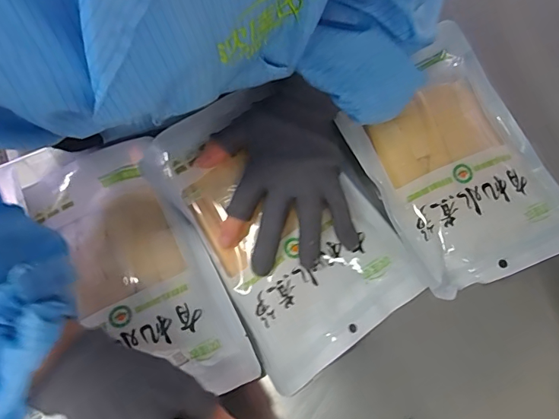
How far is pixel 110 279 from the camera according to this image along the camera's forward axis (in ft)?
1.300

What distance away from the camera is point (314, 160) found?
37.1 cm

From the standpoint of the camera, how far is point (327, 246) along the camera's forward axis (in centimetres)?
38.0

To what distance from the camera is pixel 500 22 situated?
2.570ft

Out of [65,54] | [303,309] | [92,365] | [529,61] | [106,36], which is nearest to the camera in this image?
[106,36]

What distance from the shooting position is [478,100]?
40.7 cm

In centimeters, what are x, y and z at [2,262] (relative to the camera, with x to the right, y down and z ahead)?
(-17.2, 3.3, 30.2)

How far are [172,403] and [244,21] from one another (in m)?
0.241

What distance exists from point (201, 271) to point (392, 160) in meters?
0.199

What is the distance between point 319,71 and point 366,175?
10.8 centimetres

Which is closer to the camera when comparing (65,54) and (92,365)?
(65,54)

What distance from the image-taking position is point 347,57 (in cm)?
33.6

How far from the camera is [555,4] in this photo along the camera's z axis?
63.6cm

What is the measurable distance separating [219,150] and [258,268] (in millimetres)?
109

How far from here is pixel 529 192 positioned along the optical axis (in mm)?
365

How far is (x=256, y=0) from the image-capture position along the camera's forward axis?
260 millimetres

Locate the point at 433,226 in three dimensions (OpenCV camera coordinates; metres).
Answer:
(0.135, 0.014, 0.364)

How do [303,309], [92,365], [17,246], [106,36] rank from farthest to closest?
[303,309], [17,246], [92,365], [106,36]

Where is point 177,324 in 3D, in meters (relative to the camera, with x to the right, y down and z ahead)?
(-0.082, 0.095, 0.380)

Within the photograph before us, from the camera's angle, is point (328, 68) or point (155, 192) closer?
point (328, 68)

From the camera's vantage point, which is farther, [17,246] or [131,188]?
[131,188]

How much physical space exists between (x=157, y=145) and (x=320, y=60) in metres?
0.189

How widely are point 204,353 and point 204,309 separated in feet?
0.115
